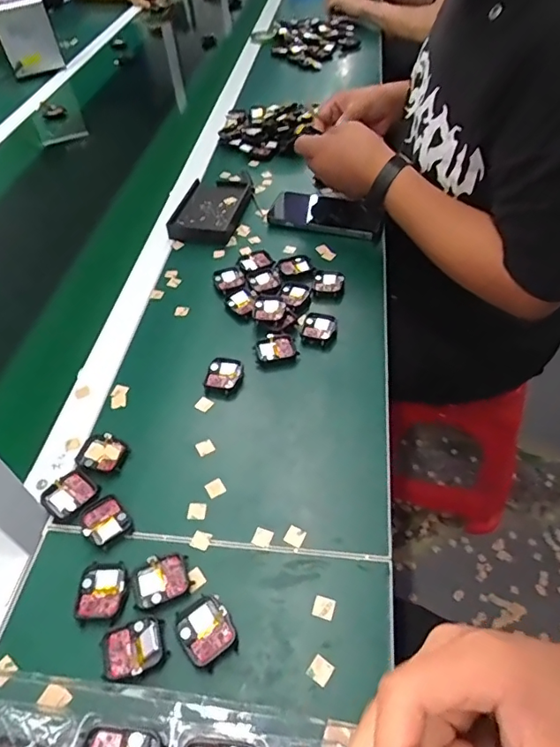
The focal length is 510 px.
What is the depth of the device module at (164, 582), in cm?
41.3
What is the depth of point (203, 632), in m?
0.382
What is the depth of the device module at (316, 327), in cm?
60.5
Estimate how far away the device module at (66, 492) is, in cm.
46.7
